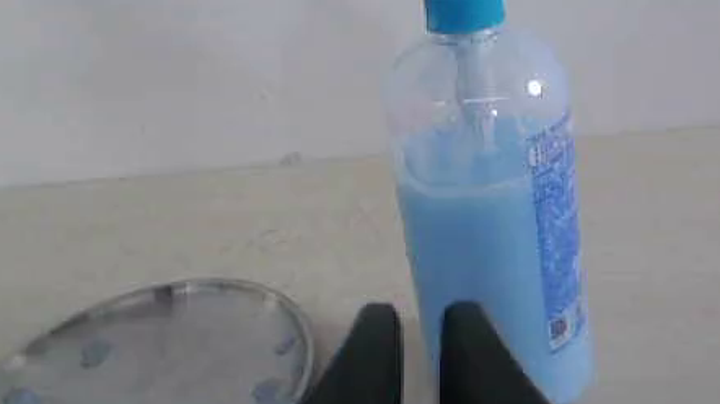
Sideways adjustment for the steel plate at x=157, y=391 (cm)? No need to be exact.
16 cm to the left
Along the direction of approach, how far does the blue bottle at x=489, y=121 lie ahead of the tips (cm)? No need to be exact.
approximately 22 cm
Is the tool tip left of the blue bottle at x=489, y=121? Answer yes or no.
yes
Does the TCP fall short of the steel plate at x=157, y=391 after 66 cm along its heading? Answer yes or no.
no
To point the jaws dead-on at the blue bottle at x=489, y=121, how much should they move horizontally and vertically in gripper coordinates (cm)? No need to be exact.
3 cm to the right, then 4 cm down
